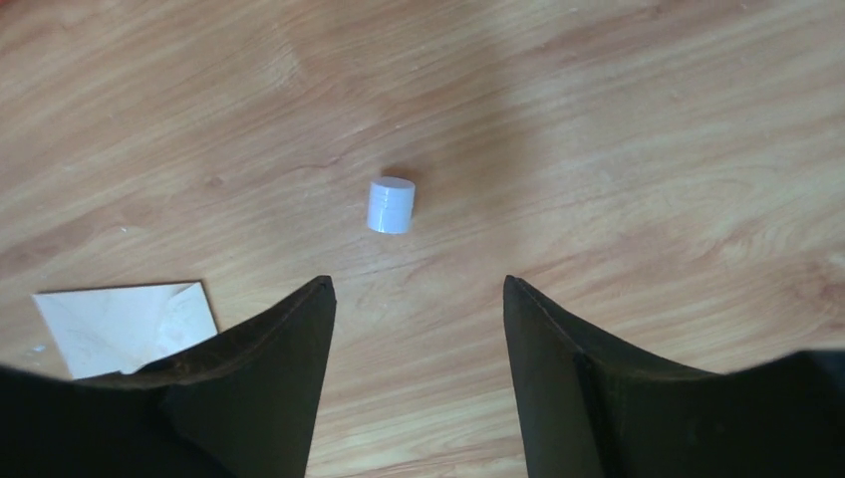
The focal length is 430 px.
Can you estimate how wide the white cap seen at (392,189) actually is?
19 mm
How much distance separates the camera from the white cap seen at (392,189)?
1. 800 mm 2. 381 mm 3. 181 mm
3
